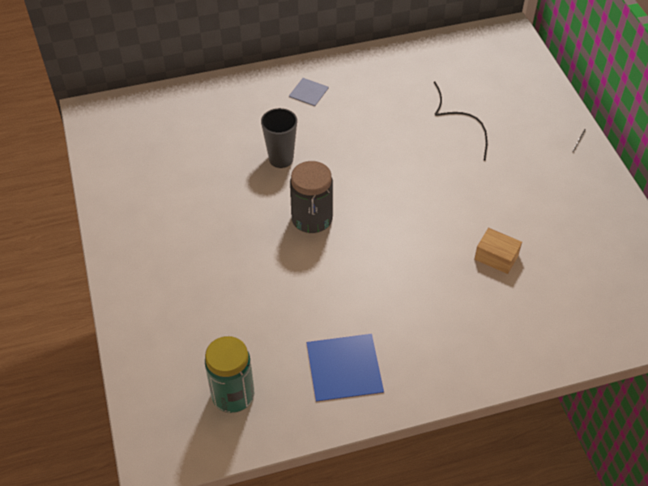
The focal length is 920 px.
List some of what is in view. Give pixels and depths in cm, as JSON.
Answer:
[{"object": "tile", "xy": [309, 91], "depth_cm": 184.6}]

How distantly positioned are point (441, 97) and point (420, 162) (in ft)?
0.588

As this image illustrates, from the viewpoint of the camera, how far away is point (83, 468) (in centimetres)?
228.0

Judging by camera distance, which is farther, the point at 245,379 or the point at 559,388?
the point at 559,388

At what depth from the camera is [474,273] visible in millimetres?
1573

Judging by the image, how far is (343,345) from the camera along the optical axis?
1.481 metres

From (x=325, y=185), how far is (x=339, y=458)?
0.989 meters

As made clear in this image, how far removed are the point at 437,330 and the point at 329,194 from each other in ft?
0.961

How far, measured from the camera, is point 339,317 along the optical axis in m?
1.518

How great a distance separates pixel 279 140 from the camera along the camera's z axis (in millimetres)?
1653

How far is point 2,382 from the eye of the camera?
7.971 feet

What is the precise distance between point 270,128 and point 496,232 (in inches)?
17.99

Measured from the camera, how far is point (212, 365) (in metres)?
1.318

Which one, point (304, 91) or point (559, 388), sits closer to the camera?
point (559, 388)

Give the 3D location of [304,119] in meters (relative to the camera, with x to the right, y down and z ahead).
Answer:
(-0.037, -0.243, 1.804)

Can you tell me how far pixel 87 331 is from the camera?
8.292 ft

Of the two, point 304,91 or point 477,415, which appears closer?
point 477,415

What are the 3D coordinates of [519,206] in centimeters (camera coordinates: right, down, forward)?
(35.6, -6.7, 166.6)
